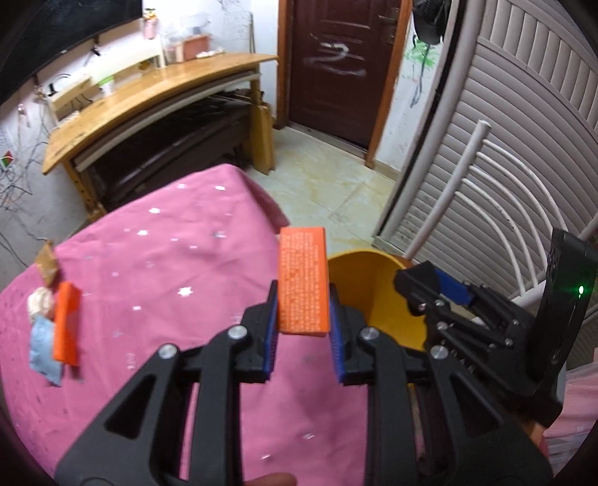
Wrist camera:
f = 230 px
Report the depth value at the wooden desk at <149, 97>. About 55.2 centimeters.
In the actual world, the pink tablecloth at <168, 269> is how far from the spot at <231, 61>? About 108.1 centimeters.
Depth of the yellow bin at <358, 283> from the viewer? About 42.2 centimeters.
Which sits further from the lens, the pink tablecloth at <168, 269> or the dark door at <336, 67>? The dark door.
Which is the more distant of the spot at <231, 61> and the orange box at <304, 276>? The spot at <231, 61>.
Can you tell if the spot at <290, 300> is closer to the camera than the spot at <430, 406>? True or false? False.
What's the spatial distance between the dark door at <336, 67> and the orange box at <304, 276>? About 165.0 centimeters.
